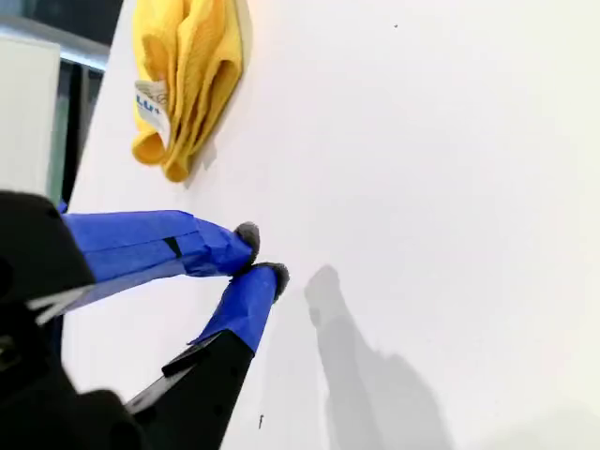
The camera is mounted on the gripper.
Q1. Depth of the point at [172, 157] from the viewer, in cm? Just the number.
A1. 28.6

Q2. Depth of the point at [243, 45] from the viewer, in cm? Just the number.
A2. 25.9

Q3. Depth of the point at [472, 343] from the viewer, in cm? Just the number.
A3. 13.1

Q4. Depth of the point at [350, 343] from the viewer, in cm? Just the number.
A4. 16.7

